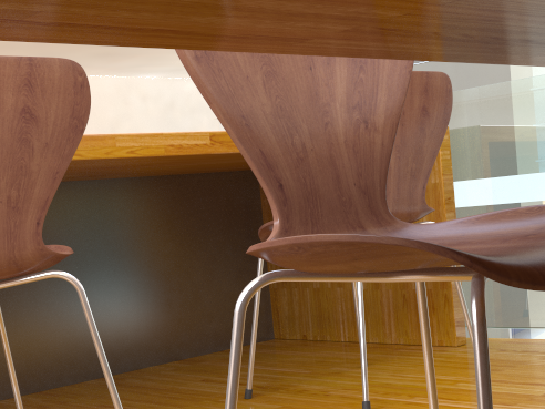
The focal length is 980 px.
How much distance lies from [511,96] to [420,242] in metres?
1.98

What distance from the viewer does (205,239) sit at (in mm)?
3036

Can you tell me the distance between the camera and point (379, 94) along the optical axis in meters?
1.20

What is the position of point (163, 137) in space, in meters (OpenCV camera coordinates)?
(-0.22, -0.14, 2.04)

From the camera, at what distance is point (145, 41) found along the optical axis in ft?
2.33

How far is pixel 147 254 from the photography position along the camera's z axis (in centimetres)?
288

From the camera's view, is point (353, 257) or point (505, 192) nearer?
point (353, 257)

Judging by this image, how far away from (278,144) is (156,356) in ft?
6.29

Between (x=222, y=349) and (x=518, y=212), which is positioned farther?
(x=222, y=349)

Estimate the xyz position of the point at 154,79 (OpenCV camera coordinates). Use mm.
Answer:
(-1603, -1690, 13495)

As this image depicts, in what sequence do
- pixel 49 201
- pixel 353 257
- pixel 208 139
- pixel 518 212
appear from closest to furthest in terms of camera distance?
1. pixel 353 257
2. pixel 518 212
3. pixel 49 201
4. pixel 208 139

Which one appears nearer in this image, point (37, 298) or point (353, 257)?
point (353, 257)

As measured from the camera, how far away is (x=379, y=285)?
2869 millimetres

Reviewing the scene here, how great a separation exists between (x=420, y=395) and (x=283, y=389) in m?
0.36

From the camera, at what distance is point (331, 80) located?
45.4 inches

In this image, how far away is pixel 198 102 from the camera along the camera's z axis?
1401cm

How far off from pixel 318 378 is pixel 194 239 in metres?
0.77

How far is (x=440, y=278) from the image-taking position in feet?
3.23

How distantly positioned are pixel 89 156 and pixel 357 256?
1142 millimetres

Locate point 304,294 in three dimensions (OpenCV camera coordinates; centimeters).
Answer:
(10, 28, 309)

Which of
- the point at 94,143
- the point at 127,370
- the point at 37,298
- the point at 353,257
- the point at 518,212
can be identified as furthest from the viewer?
the point at 127,370

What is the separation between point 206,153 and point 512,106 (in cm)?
98

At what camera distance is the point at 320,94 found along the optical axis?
114 centimetres
